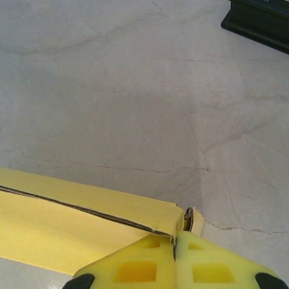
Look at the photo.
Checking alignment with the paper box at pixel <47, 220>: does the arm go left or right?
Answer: Left.
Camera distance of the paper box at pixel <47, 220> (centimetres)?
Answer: 9.4 cm.
